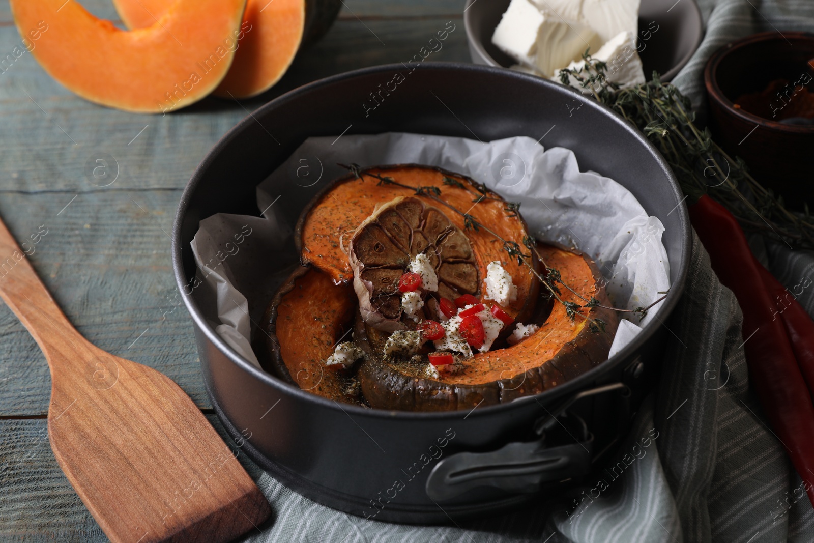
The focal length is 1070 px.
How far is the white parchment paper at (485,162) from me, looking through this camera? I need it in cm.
58.8cm.
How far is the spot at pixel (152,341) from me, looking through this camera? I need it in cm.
57.0cm.
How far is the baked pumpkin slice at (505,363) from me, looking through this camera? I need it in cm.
48.5cm.
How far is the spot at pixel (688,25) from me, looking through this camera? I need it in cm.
64.1cm.
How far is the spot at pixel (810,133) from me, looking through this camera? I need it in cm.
53.8cm.
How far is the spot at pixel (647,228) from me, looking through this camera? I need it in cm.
53.0cm.
